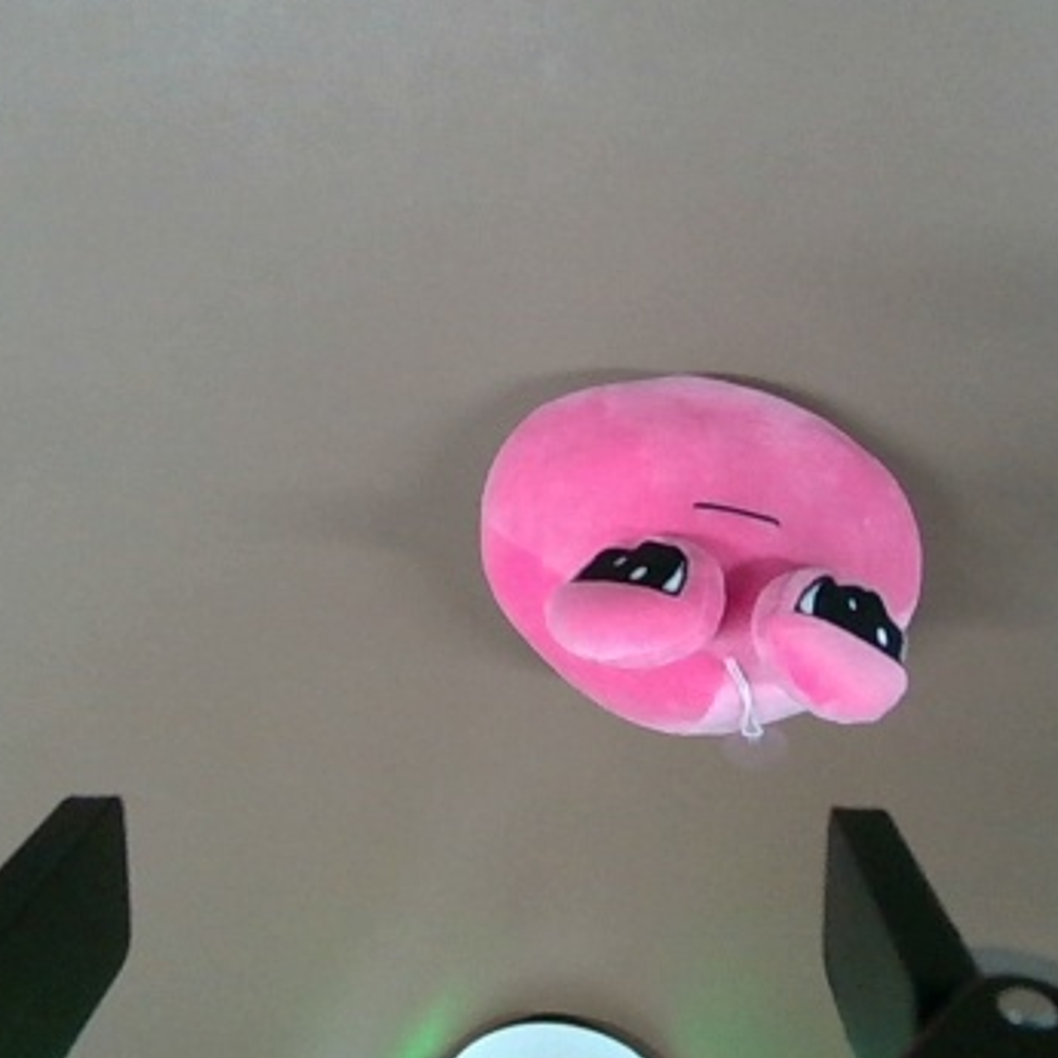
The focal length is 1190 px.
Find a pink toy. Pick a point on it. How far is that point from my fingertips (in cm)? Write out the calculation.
Where the fingertips would meet: at (476, 882), depth ≈ 16.4 cm
Pink toy: at (709, 559), depth ≈ 42.4 cm
Ahead = object depth − fingertip depth = 42.4 − 16.4 = 26.0 cm
Right of the fingertips ≈ 6.7 cm
Down from the fingertips ≈ -1.7 cm
Straight-line distance = √(ahead² + right² + down²) = √(26.0² + 6.7² + (-1.7)²) = 26.9 cm
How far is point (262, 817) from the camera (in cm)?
64.8
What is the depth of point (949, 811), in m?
0.596
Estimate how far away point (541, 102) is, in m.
0.526
